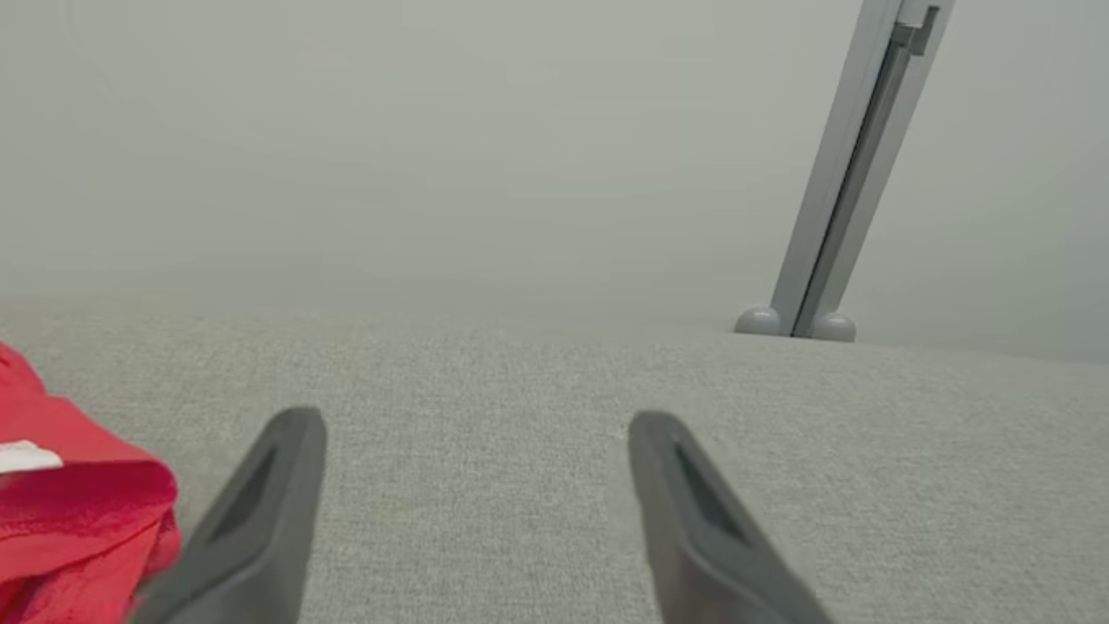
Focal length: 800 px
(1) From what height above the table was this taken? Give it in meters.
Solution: 0.191
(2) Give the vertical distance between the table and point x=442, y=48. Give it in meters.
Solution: 0.082
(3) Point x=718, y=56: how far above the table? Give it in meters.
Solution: 0.092
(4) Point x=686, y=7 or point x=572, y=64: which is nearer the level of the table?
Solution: point x=572, y=64
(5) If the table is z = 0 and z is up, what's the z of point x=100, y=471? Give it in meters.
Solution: 0.041
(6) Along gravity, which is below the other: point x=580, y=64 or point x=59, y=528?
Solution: point x=59, y=528
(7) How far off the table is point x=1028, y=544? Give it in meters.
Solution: 0.000
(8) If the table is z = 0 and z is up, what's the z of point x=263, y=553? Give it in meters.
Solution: 0.133
